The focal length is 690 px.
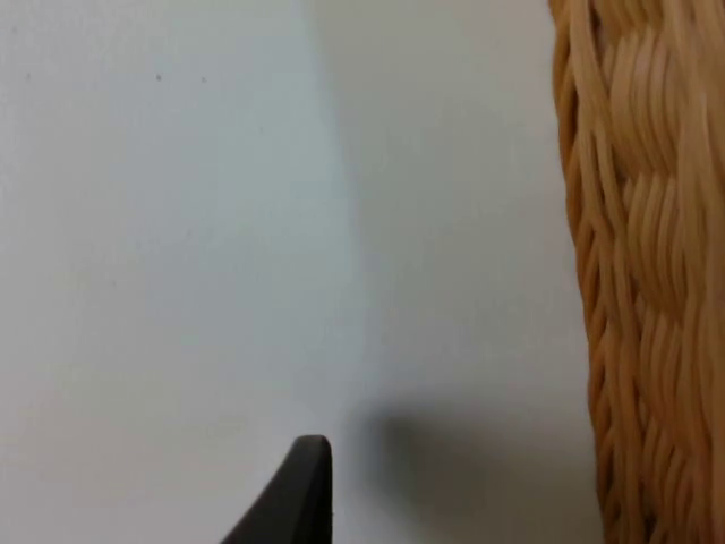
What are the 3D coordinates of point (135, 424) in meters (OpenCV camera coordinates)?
(-0.044, 0.027, 0.134)

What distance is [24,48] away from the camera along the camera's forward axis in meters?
0.118

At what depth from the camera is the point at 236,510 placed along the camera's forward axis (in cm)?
14.2

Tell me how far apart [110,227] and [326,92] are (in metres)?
0.047

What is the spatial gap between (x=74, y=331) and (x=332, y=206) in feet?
0.172

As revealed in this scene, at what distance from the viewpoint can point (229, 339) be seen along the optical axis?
137 millimetres

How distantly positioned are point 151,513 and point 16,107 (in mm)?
80

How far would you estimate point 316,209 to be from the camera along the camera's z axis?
5.26 inches

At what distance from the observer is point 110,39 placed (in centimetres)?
12.2

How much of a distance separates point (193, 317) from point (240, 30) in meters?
0.054

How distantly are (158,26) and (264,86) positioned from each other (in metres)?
0.021

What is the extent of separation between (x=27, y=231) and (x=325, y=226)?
0.052 meters

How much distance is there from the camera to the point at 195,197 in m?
0.130

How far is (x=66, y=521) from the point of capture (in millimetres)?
132

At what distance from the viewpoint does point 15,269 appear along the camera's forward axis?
12.2 cm

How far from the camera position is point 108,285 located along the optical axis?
128mm

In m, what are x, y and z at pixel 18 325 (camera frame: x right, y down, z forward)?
(-0.061, 0.007, 0.123)

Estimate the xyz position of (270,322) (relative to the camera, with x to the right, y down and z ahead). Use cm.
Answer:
(-1.9, 0.7, 13.7)
